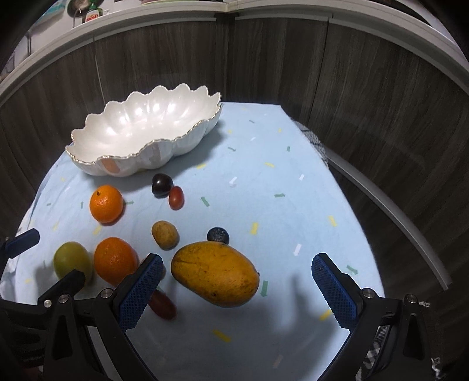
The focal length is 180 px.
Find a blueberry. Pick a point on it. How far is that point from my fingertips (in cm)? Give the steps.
Where the fingertips would meet: pixel (238, 251), depth ≈ 12.9 cm
Blueberry: pixel (217, 235), depth ≈ 16.7 cm
Forward = object depth − fingertip depth = 16.7 − 12.9 = 3.8 cm
Right of the fingertips ≈ -1.9 cm
Down from the fingertips ≈ -0.5 cm
Straight-line distance = √(forward² + right² + down²) = √(3.8² + (-1.9)² + (-0.5)²) = 4.3 cm
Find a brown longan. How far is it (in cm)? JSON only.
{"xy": [165, 234], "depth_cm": 15.4}
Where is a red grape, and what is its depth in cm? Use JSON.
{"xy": [176, 198], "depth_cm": 19.4}
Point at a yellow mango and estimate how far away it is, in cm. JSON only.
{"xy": [215, 273], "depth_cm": 12.1}
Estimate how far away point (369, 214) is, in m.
0.348
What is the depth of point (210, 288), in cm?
11.7
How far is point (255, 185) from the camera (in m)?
0.224
